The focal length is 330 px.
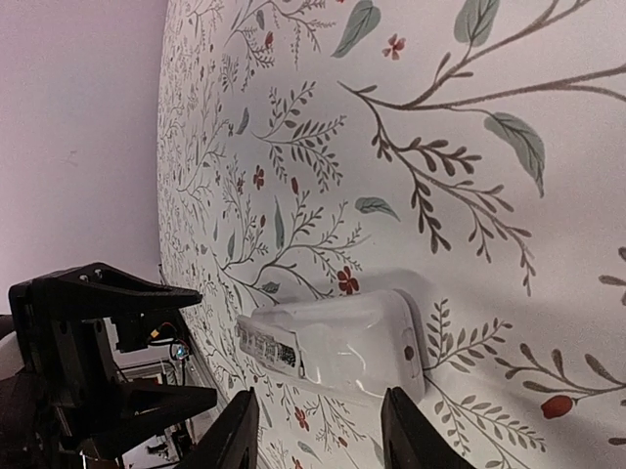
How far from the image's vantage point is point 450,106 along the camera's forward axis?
3.78 inches

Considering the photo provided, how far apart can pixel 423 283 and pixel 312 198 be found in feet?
0.249

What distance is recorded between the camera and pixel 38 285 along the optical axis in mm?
122

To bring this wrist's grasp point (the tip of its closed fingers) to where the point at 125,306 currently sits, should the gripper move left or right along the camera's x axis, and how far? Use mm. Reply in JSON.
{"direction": "left", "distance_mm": 95}

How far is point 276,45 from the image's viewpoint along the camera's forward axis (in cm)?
18.5

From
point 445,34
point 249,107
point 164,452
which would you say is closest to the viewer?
point 445,34

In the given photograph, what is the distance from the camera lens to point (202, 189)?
0.346 metres

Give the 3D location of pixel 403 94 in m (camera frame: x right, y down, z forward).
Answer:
(0.032, -0.051, 0.112)

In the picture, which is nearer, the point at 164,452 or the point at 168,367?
the point at 168,367

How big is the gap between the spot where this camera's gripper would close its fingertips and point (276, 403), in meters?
0.172

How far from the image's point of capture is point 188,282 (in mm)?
473

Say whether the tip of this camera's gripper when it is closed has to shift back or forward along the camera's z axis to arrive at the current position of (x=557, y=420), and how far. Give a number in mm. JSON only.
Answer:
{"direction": "back", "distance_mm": 23}

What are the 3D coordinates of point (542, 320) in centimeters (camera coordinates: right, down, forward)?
(6.4, 2.5, 7.7)

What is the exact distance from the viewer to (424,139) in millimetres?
107

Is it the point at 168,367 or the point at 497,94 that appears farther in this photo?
the point at 168,367

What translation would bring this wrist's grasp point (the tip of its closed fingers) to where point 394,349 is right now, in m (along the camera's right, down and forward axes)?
(0.026, -0.013, 0.013)

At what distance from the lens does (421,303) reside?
0.116m

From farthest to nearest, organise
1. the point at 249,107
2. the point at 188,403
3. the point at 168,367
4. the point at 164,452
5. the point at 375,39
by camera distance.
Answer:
the point at 164,452 > the point at 168,367 > the point at 249,107 > the point at 188,403 > the point at 375,39

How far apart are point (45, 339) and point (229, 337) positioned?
21.1 cm

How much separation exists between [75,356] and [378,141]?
18.5cm

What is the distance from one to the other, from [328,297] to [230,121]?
17.4 centimetres

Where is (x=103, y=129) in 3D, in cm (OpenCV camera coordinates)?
(-47.8, -23.4, 62.6)

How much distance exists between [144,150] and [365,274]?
72.0 cm

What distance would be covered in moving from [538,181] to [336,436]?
17.2 centimetres

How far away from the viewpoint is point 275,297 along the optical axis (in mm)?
218

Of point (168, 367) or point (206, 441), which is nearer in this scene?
point (206, 441)

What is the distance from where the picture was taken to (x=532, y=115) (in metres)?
0.074
